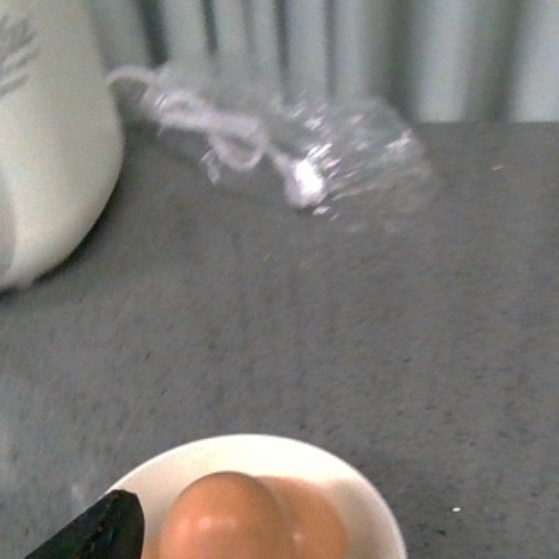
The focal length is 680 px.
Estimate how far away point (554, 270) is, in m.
0.429
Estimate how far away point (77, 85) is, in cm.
38.3
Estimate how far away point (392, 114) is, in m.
0.482
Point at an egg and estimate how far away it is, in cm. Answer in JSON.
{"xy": [226, 537], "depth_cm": 19.6}
